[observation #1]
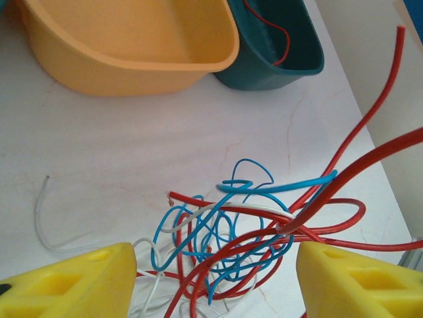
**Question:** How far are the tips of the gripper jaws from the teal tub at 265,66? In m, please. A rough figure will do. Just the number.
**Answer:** 0.21

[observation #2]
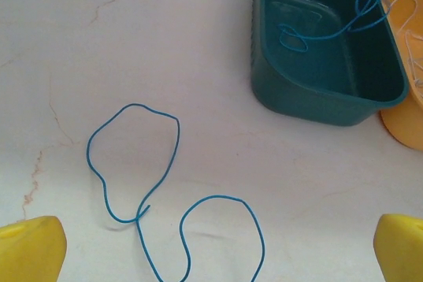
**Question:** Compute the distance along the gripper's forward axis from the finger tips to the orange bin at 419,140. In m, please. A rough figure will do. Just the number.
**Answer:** 0.22

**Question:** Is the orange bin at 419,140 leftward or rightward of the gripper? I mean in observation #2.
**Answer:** right

